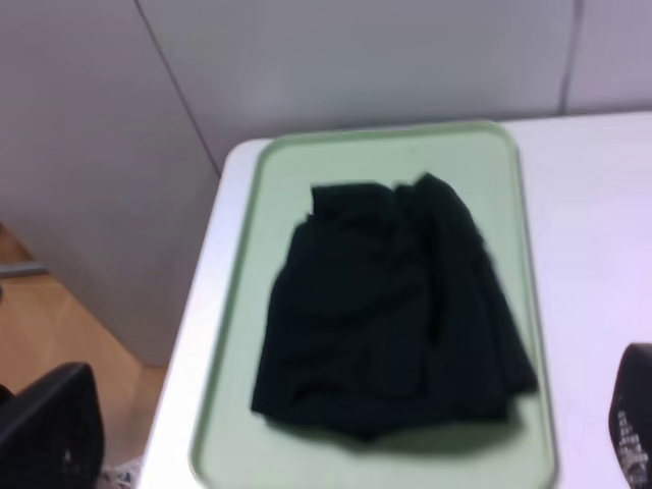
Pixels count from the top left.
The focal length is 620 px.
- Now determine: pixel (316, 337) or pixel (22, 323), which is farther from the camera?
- I think pixel (22, 323).
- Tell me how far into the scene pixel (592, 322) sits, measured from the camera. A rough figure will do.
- Approximately 19 in.
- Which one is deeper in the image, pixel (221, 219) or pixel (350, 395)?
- Pixel (221, 219) is further away.
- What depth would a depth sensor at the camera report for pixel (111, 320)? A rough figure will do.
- Its depth is about 46 in.
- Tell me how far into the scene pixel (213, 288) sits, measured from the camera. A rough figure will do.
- The depth is 22 in.
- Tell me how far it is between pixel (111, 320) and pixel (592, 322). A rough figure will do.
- The distance is about 37 in.
